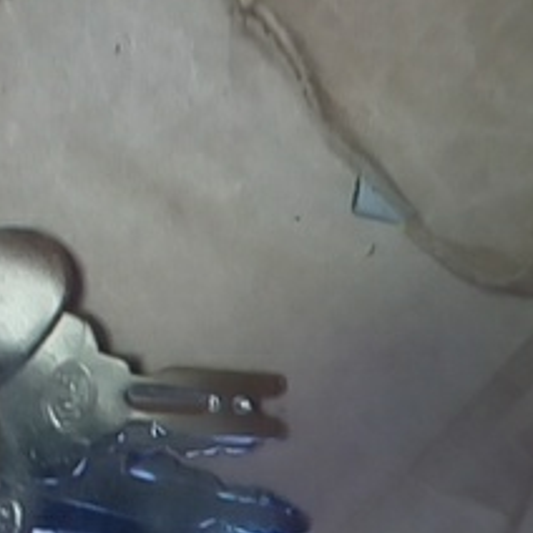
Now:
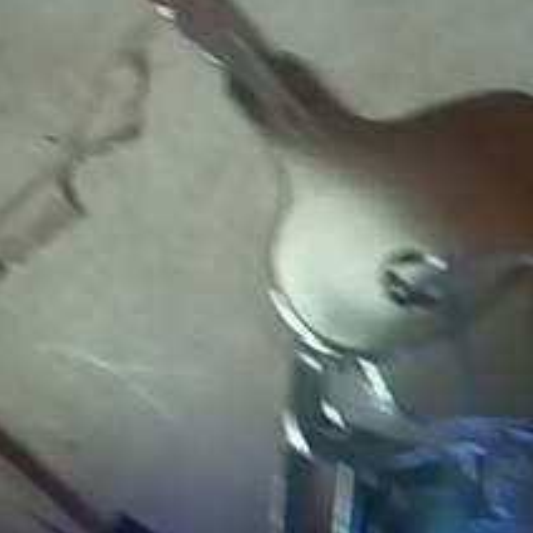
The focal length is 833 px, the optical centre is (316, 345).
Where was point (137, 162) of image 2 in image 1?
out of view
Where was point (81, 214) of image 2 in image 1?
out of view
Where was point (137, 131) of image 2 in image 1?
out of view
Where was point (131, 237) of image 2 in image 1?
out of view
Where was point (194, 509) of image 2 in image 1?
out of view
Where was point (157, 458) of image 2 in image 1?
out of view
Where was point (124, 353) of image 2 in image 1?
out of view
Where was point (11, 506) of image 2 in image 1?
out of view
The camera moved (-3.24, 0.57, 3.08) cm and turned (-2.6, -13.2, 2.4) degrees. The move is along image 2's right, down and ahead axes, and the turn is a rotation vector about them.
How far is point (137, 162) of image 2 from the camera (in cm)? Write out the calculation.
Match in image 1: out of view, so can't triangulate
Depth by eye ≈ 8.4 cm
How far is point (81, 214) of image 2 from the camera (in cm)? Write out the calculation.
Match in image 1: out of view, so can't triangulate
Depth by eye ≈ 8.4 cm
